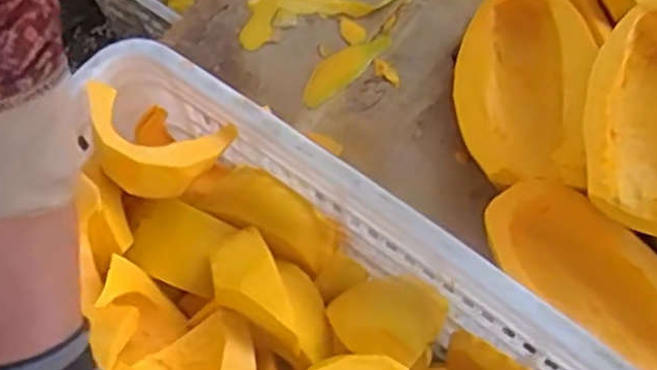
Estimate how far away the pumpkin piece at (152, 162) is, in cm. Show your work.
Opposite edges: (85, 84), (236, 135)
Real span ≈ 11.7 cm
Span in the image = √((236 − 85)² + (135 − 84)²) = 159 px
Focal length ≈ 750 px
Distance = focal length × real span / span in the image = 750 × 11.7 / 159 = 55.2 cm
